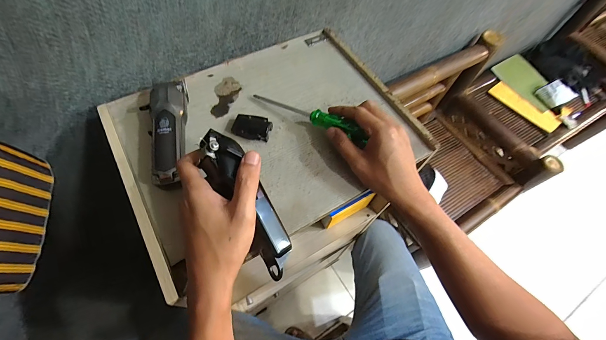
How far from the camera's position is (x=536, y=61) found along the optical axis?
4.458ft

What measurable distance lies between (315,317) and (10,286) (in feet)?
3.335

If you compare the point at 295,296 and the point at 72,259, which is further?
the point at 295,296

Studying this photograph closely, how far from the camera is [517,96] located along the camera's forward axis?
4.171 feet

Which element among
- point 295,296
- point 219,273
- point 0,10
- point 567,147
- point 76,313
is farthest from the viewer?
point 567,147

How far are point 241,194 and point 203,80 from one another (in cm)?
25.4

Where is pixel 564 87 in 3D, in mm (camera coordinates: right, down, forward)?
(1111, -351, 1194)

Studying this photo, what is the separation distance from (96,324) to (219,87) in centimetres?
56.1

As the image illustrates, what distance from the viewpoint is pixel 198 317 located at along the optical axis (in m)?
0.266

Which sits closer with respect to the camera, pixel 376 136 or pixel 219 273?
pixel 219 273

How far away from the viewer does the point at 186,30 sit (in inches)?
16.87

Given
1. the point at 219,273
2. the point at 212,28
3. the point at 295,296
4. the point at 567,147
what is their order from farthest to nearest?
the point at 567,147 > the point at 295,296 > the point at 212,28 > the point at 219,273

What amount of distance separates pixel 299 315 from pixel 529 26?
1.545 metres

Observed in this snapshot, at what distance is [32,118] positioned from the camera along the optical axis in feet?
1.326

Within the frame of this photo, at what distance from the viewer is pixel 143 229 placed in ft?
1.063

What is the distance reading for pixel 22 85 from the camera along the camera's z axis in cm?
36.6

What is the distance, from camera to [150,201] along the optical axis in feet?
1.164

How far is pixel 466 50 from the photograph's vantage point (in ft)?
3.044

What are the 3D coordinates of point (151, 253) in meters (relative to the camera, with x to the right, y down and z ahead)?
(-0.168, 0.092, 0.311)

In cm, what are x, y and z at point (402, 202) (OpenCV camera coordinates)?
(12.1, 3.9, 34.2)

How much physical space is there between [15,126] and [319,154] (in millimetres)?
433

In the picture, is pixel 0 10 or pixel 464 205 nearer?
pixel 0 10

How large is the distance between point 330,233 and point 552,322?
0.382 m
